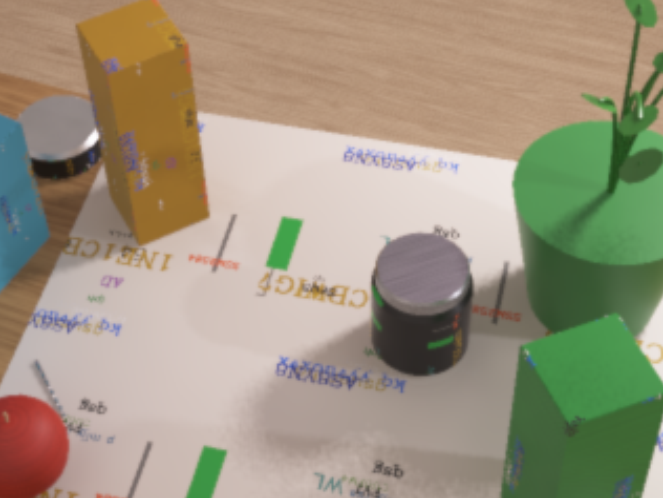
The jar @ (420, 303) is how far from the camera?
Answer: 1109 millimeters
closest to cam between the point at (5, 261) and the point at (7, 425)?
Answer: the point at (7, 425)
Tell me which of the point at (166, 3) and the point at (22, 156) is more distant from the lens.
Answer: the point at (166, 3)
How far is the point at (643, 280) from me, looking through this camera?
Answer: 1107 millimeters
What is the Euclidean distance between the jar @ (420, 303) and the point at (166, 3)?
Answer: 1579 millimeters
